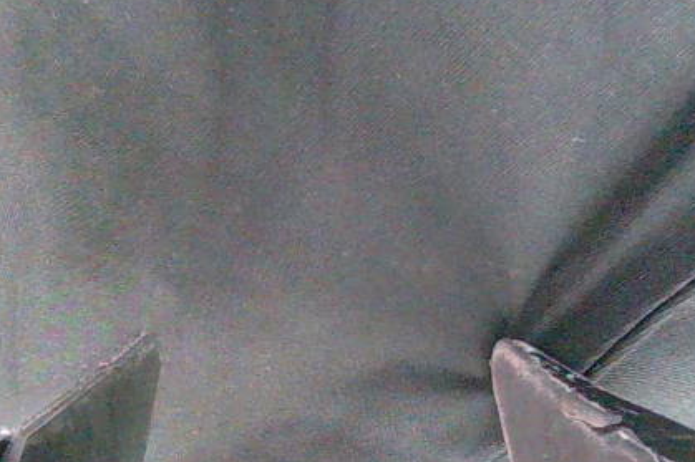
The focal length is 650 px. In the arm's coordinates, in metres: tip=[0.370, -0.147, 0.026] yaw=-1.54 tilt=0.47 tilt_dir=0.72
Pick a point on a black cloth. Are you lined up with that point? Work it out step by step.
Black cloth: at (337, 131)
Where the gripper would land: (330, 349)
Gap right in the image ≈ 0.000 m
Gap up in the image ≈ 0.051 m
Image right, in the arm's axes = (cos(yaw), sin(yaw)) = (cos(-1.54), sin(-1.54)) = (0.031, -1.000)
Image up, in the arm's axes = (-sin(yaw), cos(yaw)) = (1.000, 0.031)
Move = gap right × image right + gap up × image up = 0.000 × (0.031, -1.000) + 0.051 × (1.000, 0.031) = (0.051, 0.002) m
Target = tip + move = (0.370, -0.147) + (0.051, 0.002) = (0.421, -0.145) m
Distance to move = √(0.051² + 0.002²) = 0.051 m
Lined up (within 0.02 m)? 0.051 ≥ 0.02, so no
